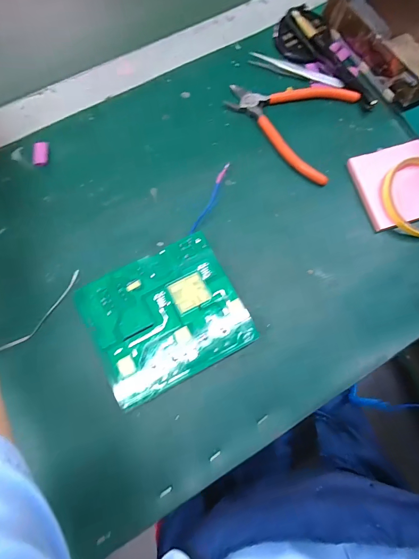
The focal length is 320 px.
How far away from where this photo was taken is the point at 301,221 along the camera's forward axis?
0.340 meters

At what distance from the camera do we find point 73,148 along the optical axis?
0.343 metres

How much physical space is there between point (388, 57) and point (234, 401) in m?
0.397

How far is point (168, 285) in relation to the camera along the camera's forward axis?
296 millimetres

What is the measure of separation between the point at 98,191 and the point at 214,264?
14.5 cm

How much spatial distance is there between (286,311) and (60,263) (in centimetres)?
22.7

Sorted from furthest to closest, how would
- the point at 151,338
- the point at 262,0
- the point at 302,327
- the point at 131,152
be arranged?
the point at 262,0 → the point at 131,152 → the point at 302,327 → the point at 151,338

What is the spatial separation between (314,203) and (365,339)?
0.149 metres

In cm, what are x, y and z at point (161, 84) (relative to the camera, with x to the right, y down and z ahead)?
(-5.6, -22.5, 37.3)

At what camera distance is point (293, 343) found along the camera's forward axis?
1.010 ft

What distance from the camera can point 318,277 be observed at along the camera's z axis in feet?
1.061

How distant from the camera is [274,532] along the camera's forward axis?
19.3 centimetres

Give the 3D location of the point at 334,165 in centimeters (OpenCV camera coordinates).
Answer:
(14.0, -12.8, 35.9)

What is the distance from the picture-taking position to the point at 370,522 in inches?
7.66

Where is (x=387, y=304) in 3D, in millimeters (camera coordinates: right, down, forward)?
(177, 25, 320)

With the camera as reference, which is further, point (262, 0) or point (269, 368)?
point (262, 0)

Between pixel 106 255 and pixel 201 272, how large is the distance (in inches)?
3.96

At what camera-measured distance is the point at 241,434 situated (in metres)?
0.286

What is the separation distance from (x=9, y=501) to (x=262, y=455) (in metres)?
0.327

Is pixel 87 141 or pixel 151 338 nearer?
pixel 151 338

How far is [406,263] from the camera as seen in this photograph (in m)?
0.330

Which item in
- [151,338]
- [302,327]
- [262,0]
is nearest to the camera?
[151,338]

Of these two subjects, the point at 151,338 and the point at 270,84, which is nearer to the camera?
the point at 151,338
